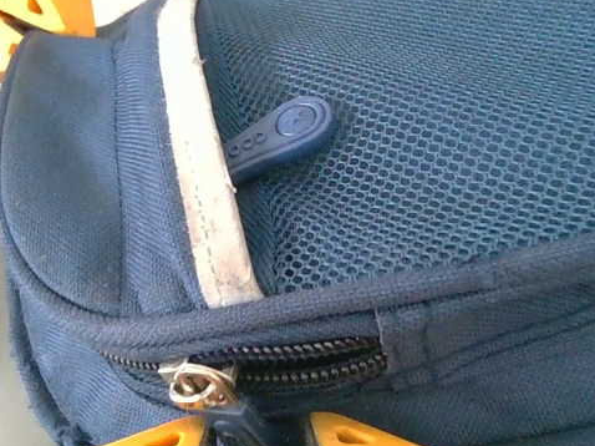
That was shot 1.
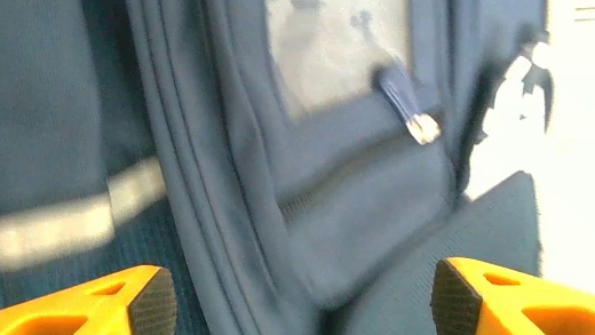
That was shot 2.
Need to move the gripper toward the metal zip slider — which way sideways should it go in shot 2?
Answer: Right
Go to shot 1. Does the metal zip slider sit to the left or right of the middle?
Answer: Left
